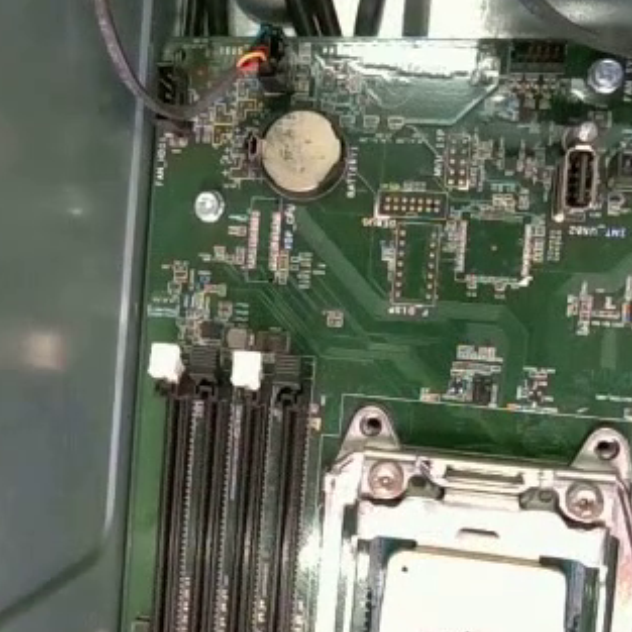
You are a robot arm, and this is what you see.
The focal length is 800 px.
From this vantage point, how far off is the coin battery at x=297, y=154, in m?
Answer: Looks like 0.196 m.
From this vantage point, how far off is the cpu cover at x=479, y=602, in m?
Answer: Looks like 0.187 m.
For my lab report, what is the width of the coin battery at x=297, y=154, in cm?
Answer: Something like 2.1 cm.
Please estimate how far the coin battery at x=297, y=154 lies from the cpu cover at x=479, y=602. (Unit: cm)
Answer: My estimate is 11.5 cm.
